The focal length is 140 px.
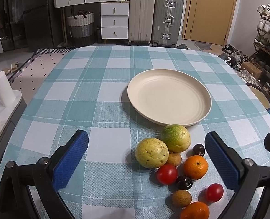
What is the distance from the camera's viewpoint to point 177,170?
23.0 centimetres

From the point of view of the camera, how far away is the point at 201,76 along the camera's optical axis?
0.445 meters

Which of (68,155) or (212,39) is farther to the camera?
(212,39)

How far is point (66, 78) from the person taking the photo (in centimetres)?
41.7

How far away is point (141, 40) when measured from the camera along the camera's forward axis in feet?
6.087

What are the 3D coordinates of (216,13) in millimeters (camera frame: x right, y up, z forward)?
(1613, 1905, 1956)

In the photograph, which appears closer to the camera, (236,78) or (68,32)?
(236,78)

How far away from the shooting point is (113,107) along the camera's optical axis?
0.337 meters

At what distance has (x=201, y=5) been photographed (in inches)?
74.19

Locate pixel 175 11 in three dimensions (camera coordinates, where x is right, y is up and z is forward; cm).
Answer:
(53.4, 131.5, 149.3)

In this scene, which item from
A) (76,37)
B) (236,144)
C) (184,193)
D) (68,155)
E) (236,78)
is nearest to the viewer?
(68,155)

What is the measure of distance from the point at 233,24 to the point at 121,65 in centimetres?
317.7

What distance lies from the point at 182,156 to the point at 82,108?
0.253m

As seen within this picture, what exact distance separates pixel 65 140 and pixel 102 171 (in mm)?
102

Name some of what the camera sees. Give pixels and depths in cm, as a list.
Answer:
- table [81, 88]: 38.0 cm
- bare plate [169, 100]: 35.3 cm
- fruits [167, 174]: 20.1 cm

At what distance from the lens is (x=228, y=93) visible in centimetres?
38.8

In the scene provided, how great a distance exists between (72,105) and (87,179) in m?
0.194

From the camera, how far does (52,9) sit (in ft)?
4.553
